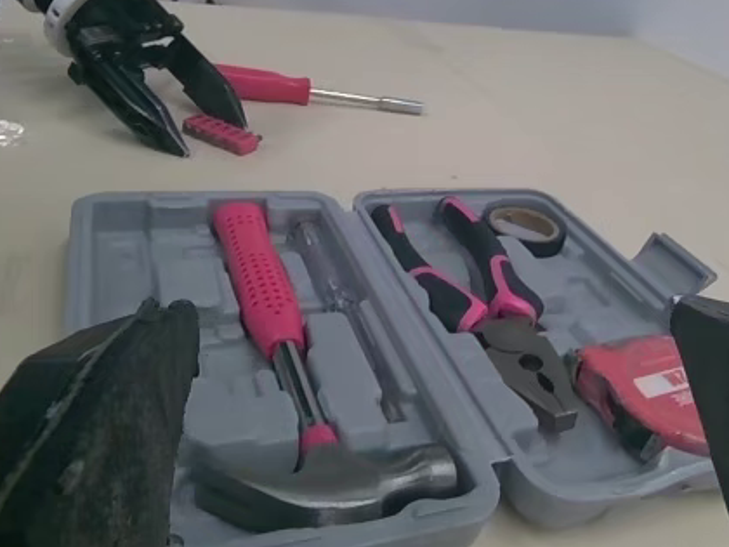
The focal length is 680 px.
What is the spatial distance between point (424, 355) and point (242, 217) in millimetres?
115

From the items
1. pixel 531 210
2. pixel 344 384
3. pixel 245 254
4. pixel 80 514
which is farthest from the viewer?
pixel 531 210

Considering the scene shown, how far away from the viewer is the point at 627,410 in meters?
0.238

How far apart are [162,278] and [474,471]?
0.476 ft

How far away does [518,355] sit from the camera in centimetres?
25.8

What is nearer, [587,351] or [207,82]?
[587,351]

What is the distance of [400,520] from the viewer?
0.190 m

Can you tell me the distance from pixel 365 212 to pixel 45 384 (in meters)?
0.270

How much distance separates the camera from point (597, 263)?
0.343 metres

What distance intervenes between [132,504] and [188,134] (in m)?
0.382

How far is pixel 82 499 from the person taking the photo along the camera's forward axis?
63 mm

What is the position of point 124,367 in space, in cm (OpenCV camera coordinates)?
(-2.6, 1.0, 7.5)

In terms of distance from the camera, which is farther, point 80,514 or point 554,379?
point 554,379

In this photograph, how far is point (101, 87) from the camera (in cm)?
40.3

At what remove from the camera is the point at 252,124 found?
0.458 metres

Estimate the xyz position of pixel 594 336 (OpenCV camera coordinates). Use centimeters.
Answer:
(9.7, 2.6, 28.2)

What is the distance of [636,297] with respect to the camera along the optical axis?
1.029ft

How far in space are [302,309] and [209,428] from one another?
73 millimetres

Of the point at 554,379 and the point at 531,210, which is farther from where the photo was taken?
the point at 531,210

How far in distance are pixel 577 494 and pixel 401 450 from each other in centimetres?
5.5

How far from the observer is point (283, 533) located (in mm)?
181

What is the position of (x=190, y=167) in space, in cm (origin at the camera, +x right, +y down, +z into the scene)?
(-9.9, -6.1, 38.9)

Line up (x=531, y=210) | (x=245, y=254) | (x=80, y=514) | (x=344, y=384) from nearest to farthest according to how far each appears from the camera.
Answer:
(x=80, y=514) → (x=344, y=384) → (x=245, y=254) → (x=531, y=210)
